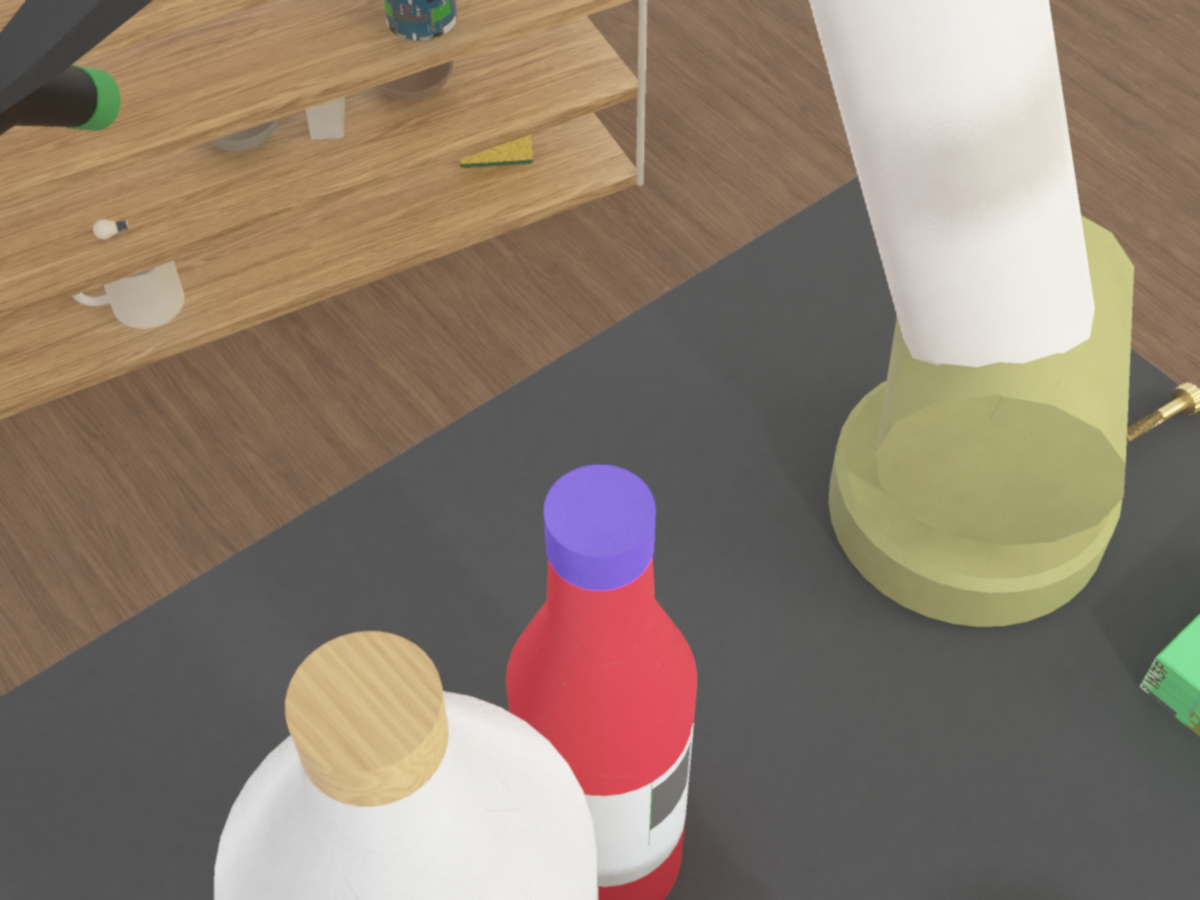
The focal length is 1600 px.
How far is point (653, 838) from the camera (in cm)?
54.4
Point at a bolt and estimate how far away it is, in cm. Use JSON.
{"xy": [1180, 403], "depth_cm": 73.0}
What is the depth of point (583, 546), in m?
0.422
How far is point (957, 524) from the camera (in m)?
0.631
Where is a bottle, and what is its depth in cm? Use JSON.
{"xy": [611, 678], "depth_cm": 46.7}
